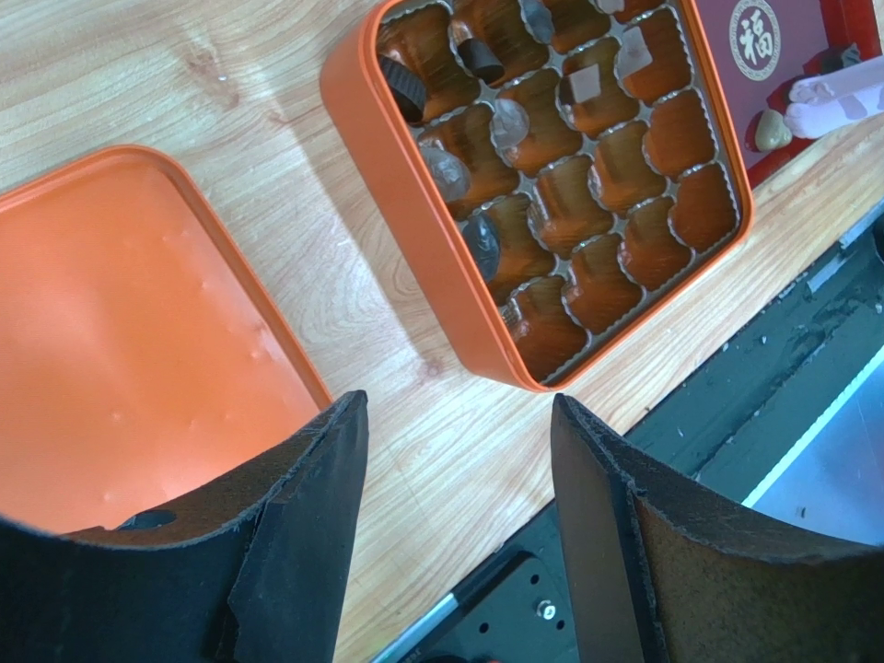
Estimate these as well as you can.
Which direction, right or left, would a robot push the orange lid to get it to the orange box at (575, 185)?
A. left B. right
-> B
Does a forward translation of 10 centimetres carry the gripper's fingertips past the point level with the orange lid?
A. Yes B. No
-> A
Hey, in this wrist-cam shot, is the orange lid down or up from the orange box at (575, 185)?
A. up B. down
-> B
